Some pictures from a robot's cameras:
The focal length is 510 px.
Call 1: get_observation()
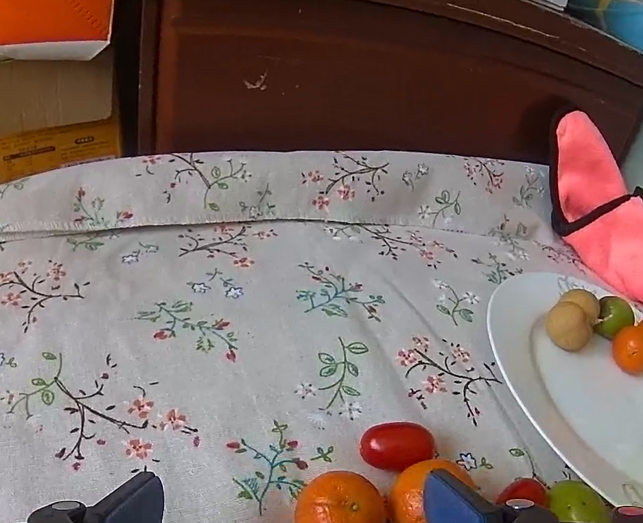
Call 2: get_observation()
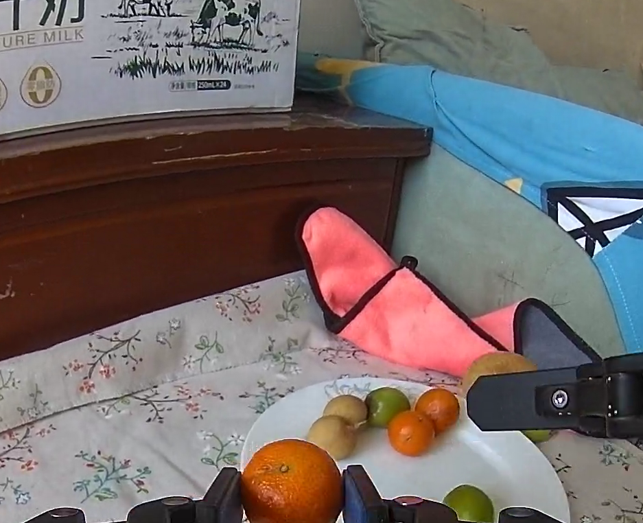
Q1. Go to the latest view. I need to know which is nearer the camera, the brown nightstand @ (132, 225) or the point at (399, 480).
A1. the point at (399, 480)

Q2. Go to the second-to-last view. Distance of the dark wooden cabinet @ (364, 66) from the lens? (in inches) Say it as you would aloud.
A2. thirteen inches

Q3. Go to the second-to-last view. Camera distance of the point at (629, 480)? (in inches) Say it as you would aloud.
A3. eight inches

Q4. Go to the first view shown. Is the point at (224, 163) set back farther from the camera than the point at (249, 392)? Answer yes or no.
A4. yes

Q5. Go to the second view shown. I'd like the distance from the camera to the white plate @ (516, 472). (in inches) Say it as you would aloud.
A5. twelve inches

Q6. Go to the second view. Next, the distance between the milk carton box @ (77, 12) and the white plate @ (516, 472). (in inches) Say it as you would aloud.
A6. eighteen inches

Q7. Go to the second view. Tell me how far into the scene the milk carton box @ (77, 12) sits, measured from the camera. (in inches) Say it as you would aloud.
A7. twelve inches

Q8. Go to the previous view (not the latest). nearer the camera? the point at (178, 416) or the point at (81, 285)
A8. the point at (178, 416)

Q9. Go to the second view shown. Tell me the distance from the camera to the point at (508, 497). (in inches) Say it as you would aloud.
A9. eleven inches

